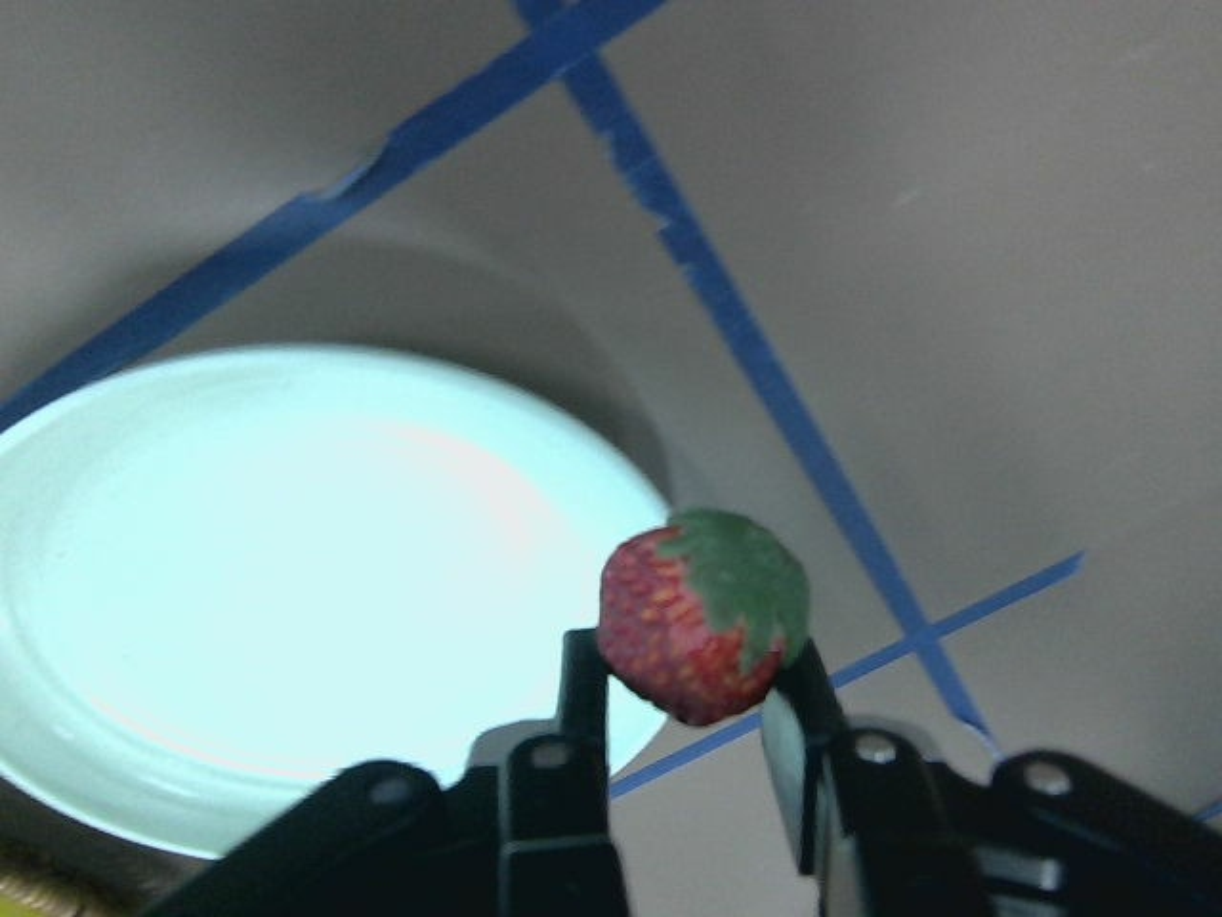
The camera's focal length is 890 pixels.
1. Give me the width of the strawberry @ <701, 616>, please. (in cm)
3.2 cm
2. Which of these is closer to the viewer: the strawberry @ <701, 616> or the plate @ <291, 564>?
The strawberry
